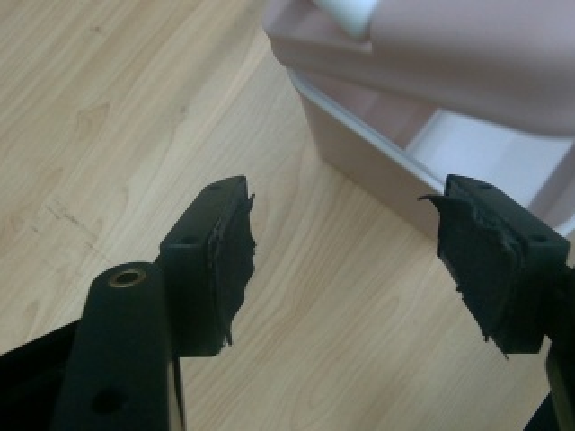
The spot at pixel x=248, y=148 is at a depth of 12.7 in.
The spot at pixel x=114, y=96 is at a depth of 13.7 in.
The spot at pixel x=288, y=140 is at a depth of 12.5 in.
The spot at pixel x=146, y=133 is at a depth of 13.3 in.
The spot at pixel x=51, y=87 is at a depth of 14.1 in.
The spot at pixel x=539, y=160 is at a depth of 7.4 in.
